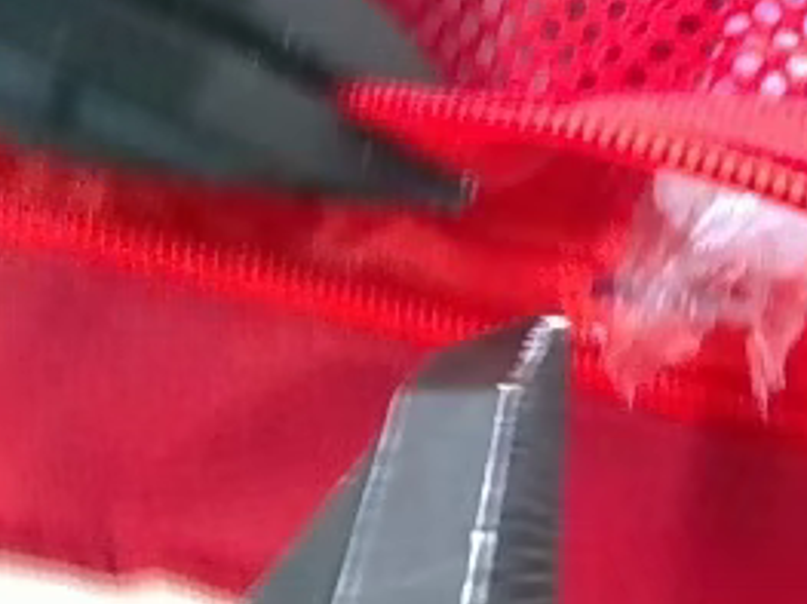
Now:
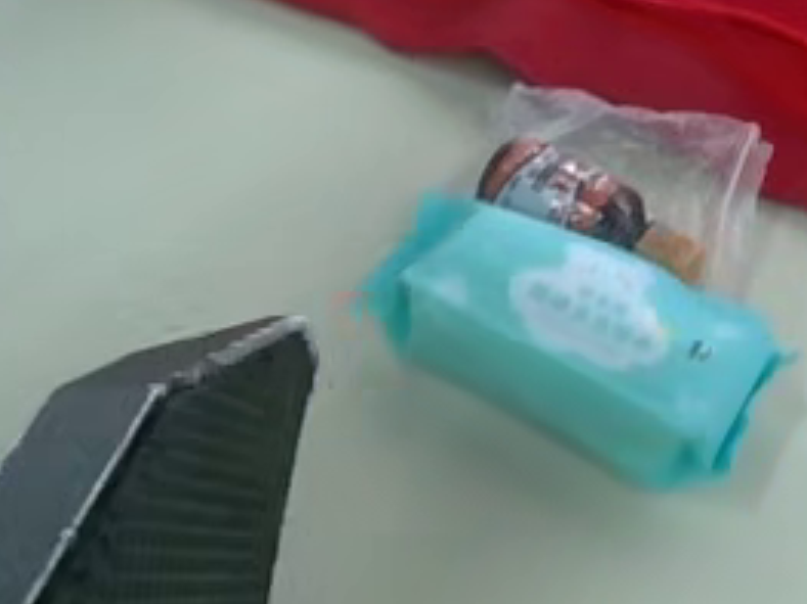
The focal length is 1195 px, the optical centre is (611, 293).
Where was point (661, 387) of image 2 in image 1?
out of view
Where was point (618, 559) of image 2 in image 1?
out of view
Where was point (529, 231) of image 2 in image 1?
out of view
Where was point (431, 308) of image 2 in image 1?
out of view
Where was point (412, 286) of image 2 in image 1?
out of view
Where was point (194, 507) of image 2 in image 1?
on the gripper
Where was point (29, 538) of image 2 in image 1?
on the gripper
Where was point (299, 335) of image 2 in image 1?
on the gripper
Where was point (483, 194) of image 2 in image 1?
out of view
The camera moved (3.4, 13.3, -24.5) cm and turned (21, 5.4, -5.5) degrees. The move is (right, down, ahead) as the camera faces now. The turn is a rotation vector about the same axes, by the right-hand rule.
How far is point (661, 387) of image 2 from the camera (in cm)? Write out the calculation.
In image 1: out of view, so can't triangulate
Estimated depth ≈ 26.9 cm
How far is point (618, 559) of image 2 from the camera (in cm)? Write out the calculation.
In image 1: out of view, so can't triangulate
Estimated depth ≈ 25.8 cm
